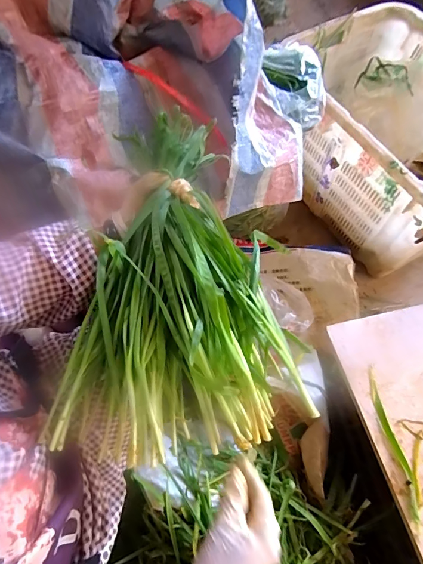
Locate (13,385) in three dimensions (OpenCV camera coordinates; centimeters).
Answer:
(-24.3, 12.7, 40.2)

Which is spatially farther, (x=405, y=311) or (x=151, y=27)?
(x=151, y=27)

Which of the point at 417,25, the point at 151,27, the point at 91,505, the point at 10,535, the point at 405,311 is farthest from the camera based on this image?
the point at 417,25

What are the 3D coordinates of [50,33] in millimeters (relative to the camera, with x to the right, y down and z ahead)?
(-309, -469, 691)

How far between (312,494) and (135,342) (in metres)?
0.475

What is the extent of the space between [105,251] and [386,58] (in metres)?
1.243

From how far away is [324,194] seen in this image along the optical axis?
43.22 inches

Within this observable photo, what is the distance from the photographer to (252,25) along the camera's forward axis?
68.5cm

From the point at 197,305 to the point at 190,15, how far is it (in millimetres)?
754

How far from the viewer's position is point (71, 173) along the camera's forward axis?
0.613 meters

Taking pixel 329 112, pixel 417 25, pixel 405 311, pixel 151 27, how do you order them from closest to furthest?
pixel 405 311
pixel 151 27
pixel 329 112
pixel 417 25

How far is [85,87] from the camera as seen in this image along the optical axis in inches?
24.97

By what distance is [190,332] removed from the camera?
345 mm

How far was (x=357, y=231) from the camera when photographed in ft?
3.478

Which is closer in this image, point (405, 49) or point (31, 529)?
point (31, 529)

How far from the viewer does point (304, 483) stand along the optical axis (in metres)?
0.626

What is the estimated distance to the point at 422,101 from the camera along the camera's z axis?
121.8cm

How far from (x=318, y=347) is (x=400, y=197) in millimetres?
411

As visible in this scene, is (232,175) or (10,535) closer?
(10,535)

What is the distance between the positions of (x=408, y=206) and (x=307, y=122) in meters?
0.308

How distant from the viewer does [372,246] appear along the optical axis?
3.356 ft

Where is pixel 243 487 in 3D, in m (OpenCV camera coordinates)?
(0.032, 0.210, 0.341)

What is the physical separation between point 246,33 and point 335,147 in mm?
409
